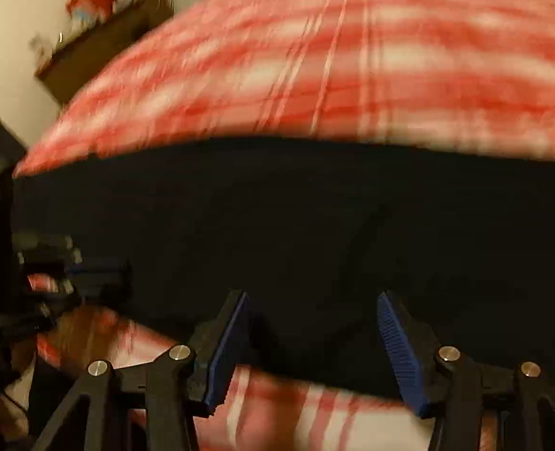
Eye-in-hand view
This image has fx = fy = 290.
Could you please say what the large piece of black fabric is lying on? The black fabric is lying on a red-and-white plaid cloth.
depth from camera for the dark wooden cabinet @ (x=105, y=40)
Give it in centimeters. 146.8
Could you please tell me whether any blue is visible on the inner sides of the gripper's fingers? Yes, the inner sides of the gripper's fingers are blue.
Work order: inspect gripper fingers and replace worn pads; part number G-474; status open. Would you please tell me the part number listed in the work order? The part number listed in the work order is G-474.
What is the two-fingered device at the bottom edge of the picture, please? A robot gripper.
